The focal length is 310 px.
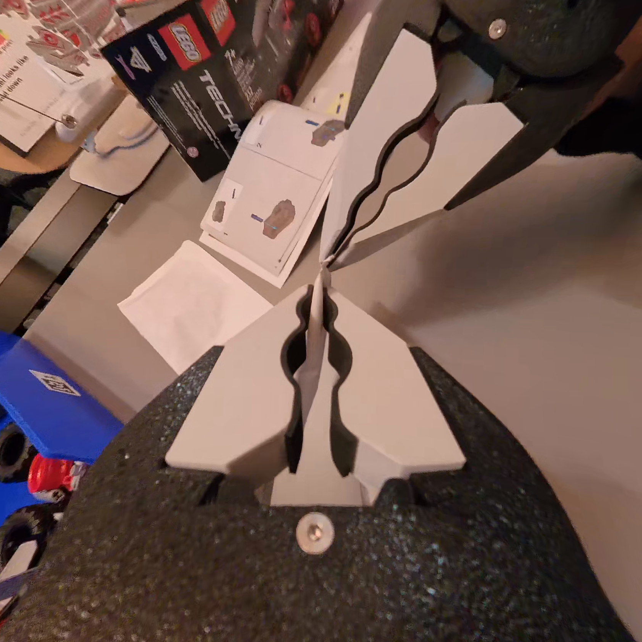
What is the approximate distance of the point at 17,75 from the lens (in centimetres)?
27.7

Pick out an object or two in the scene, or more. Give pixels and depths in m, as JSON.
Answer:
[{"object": "manual", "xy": [268, 189], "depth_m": 0.306}, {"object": "sheet", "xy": [316, 336], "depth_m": 0.131}]

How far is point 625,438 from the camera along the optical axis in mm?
183

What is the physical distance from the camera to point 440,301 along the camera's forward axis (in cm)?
24.3

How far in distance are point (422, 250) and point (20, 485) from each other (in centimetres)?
42.9

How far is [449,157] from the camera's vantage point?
0.133m

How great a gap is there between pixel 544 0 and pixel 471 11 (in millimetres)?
23

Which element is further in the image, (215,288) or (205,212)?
(205,212)

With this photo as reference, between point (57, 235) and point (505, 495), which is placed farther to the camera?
point (57, 235)

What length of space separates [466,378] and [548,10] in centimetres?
18.6

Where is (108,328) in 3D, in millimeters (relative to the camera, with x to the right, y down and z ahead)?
(-230, 9, 331)

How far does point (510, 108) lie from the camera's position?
0.405ft

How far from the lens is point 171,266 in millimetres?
323

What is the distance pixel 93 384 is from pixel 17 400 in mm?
112

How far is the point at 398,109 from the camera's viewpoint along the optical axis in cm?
13.2

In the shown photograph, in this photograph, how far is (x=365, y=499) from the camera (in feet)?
0.672

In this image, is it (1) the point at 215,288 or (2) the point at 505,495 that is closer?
(2) the point at 505,495

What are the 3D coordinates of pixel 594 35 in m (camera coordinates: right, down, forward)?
(0.095, -0.099, 0.108)
